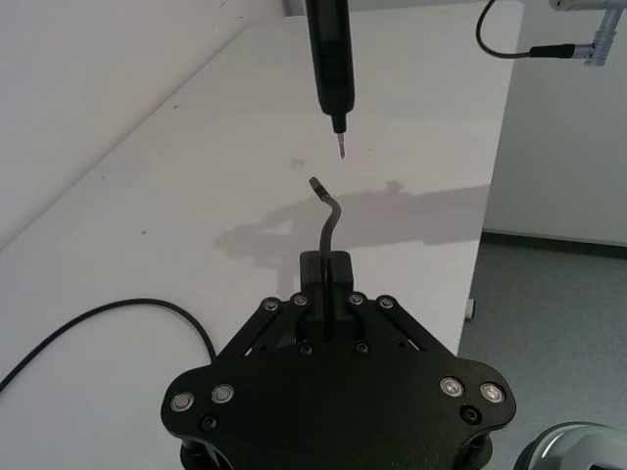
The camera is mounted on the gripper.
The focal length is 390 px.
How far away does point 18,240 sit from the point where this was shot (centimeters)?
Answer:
The depth is 44.6 cm.
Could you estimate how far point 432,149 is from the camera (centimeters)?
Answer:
Roughly 42.9 cm from the viewpoint.
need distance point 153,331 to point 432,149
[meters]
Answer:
~0.340 m
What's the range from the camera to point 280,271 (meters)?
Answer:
0.349 m or so.
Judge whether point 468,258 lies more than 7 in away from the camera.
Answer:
Yes.
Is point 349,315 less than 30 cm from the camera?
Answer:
Yes.
